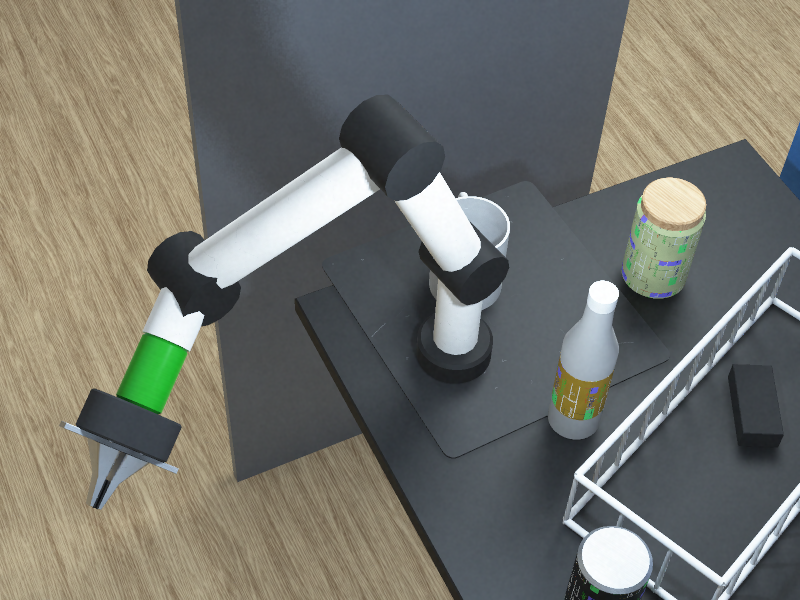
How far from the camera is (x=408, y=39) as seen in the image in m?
1.88

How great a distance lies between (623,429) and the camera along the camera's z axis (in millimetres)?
1433

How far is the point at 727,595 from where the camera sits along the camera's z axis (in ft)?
4.66

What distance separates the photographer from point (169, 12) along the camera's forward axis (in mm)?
3358

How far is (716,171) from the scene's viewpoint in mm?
1810

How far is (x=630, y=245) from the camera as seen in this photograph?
163.9 cm

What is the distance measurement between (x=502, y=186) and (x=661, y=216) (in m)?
0.68

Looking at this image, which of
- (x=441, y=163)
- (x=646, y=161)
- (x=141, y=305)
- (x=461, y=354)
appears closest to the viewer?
(x=441, y=163)

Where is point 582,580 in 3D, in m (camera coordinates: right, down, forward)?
(0.178, 0.274, 1.330)

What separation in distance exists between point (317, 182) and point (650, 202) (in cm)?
48.3

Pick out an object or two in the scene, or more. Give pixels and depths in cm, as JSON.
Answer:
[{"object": "can", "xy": [610, 566], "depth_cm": 132.5}, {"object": "box", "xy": [755, 405], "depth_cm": 154.7}]

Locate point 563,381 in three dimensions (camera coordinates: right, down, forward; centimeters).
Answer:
(17.7, 8.8, 147.4)

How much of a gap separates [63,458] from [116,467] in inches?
50.09

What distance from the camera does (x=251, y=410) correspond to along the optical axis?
93.97 inches

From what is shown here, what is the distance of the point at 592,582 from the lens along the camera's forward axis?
51.83 inches

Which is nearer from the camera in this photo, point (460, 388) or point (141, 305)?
point (460, 388)

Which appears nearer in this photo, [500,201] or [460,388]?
[460,388]

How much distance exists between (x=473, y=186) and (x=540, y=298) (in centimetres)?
56.3
